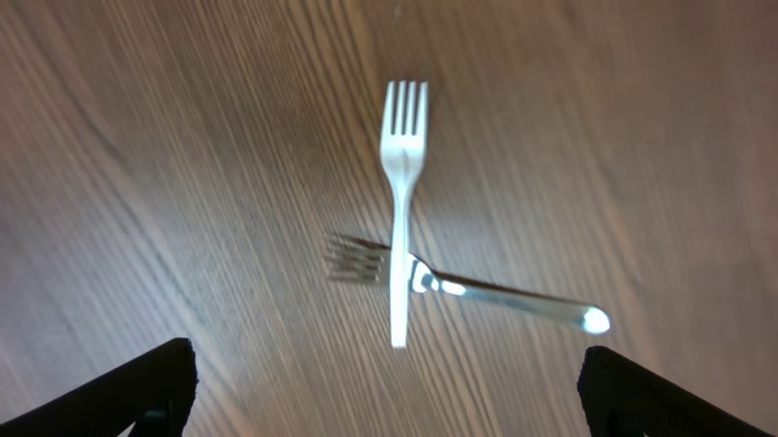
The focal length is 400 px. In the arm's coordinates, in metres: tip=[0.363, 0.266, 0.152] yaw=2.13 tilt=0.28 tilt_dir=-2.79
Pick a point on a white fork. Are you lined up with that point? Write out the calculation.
White fork: pixel (404, 134)
Spot straight below the gripper: (374, 228)
Gap right in the picture ≈ 0.019 m
Gap up in the picture ≈ 0.058 m
Picture right, in the arm's axes = (cos(yaw), sin(yaw)) = (cos(2.13), sin(2.13)) = (-0.531, 0.848)
Picture up, in the arm's axes = (-sin(yaw), cos(yaw)) = (-0.848, -0.531)
Move = gap right × picture right + gap up × picture up = 0.019 × (-0.531, 0.848) + 0.058 × (-0.848, -0.531) = (-0.059, -0.015) m
Target = tip + move = (0.363, 0.266) + (-0.059, -0.015) = (0.304, 0.251) m
Length of the move = √((-0.059)² + (-0.015)²) = 0.061 m
Lined up (within 0.02 m)? 0.061 ≥ 0.02, so no
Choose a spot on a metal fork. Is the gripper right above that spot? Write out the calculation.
Metal fork: pixel (358, 259)
Spot straight below the gripper: (374, 228)
Gap right in the picture ≈ -0.010 m
Gap up in the picture ≈ -0.020 m
Picture right, in the arm's axes = (cos(yaw), sin(yaw)) = (cos(2.13), sin(2.13)) = (-0.531, 0.848)
Picture up, in the arm's axes = (-sin(yaw), cos(yaw)) = (-0.848, -0.531)
Move = gap right × picture right + gap up × picture up = -0.010 × (-0.531, 0.848) + (-0.020) × (-0.848, -0.531) = (0.022, 0.002) m
Target = tip + move = (0.363, 0.266) + (0.022, 0.002) = (0.385, 0.268) m
Length of the move = √(0.022² + 0.002²) = 0.022 m
Lined up (within 0.02 m)? 0.022 ≥ 0.02, so no
